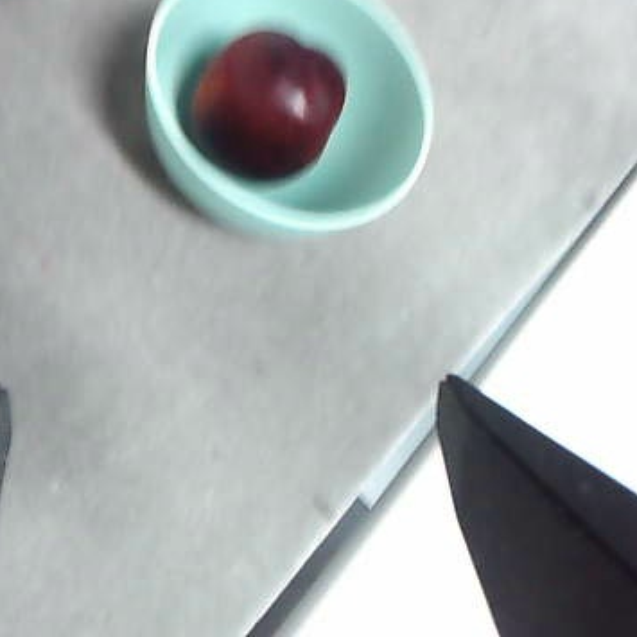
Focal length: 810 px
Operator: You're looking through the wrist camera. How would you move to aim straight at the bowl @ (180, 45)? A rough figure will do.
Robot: Adjust 2 centimeters left and 1 centimeter up.
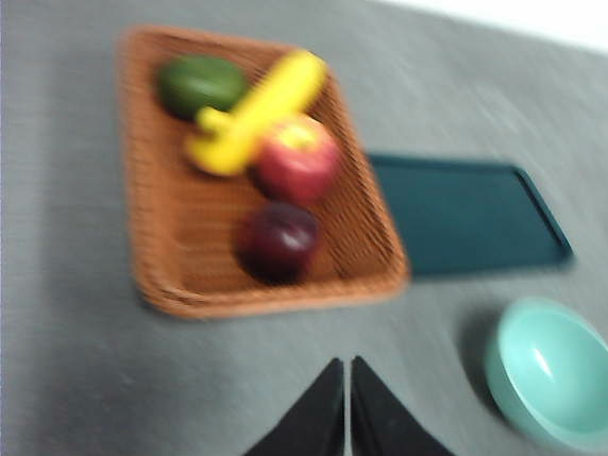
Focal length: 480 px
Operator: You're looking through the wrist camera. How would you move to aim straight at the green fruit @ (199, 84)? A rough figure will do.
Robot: Adjust 13 centimeters left and 6 centimeters up.
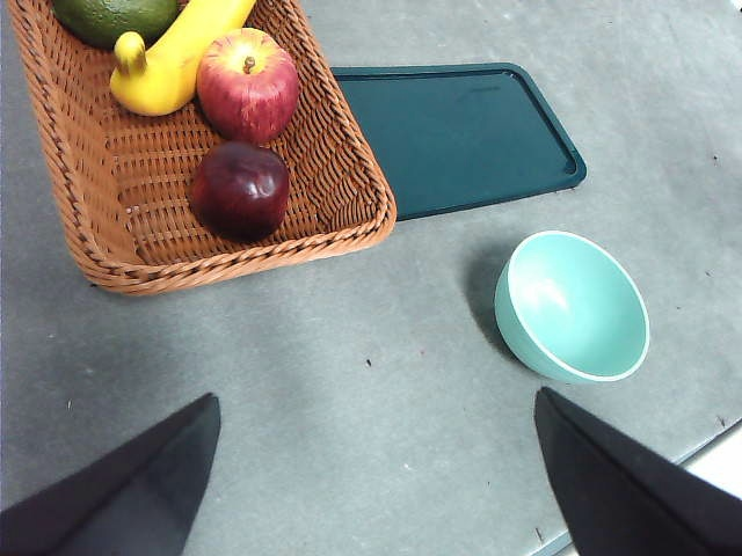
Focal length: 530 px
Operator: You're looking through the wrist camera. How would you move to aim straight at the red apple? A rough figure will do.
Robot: Adjust 9 centimeters left and 7 centimeters up.
